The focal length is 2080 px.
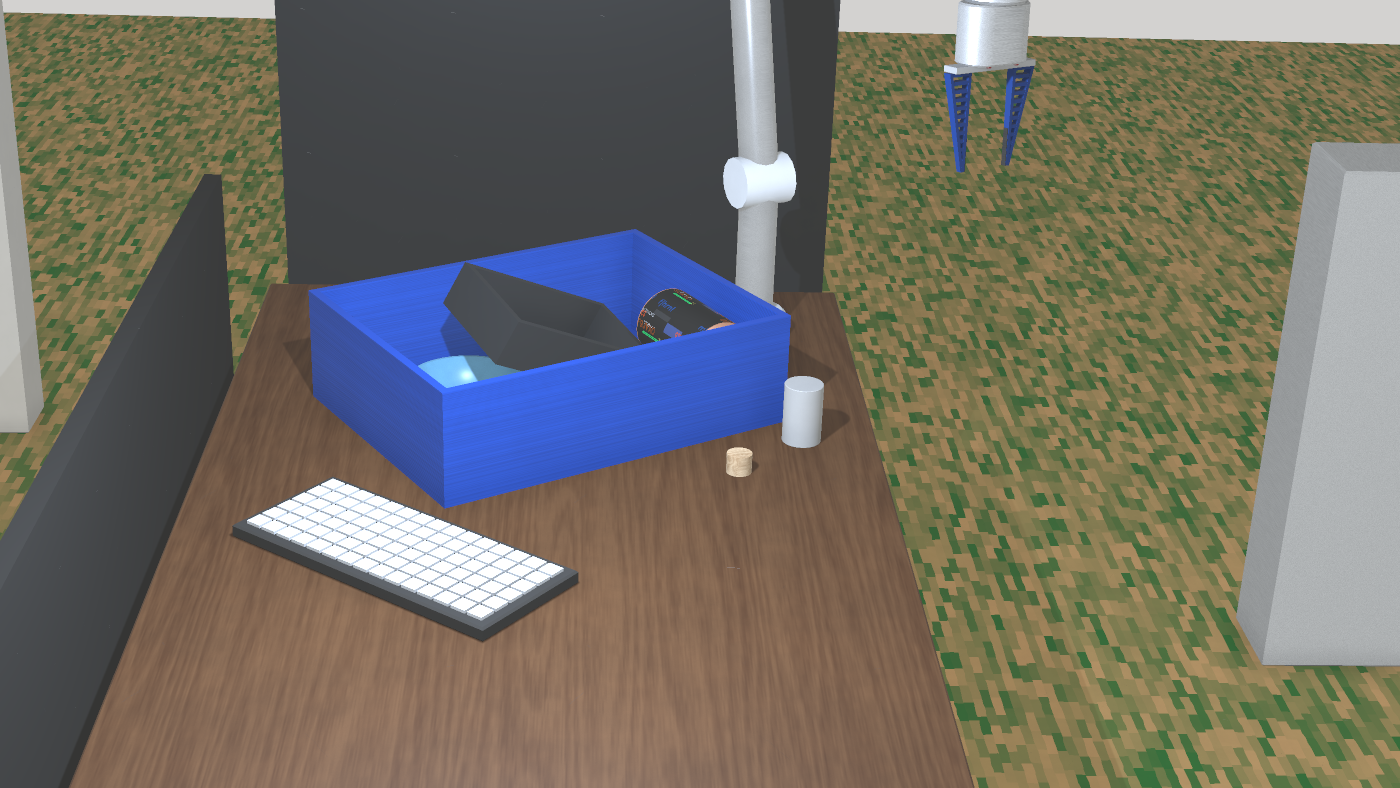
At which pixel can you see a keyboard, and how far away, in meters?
(407,557), 1.848 meters

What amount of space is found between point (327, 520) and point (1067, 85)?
4.62m

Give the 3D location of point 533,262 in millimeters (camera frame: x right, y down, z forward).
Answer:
(-183, -145, 2285)

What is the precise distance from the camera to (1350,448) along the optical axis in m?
3.02

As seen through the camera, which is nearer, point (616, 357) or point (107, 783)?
point (107, 783)

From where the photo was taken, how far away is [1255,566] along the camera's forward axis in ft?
10.51

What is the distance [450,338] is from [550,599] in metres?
0.52

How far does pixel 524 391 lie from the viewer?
77.82 inches

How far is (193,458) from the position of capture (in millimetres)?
2296

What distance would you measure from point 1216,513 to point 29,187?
9.704 ft

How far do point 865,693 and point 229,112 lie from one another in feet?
14.10

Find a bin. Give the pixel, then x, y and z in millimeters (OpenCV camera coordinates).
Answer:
(536, 304), at (-175, -96, 2218)

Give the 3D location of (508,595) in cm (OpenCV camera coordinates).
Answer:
(-16.5, 17.4, 179.2)

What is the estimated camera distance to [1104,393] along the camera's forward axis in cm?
409.8

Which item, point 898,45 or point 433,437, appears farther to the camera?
point 898,45

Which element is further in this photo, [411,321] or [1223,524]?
[1223,524]

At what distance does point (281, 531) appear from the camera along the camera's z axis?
1.88m

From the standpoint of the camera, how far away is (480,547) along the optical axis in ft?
6.14

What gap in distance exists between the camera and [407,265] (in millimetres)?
2712
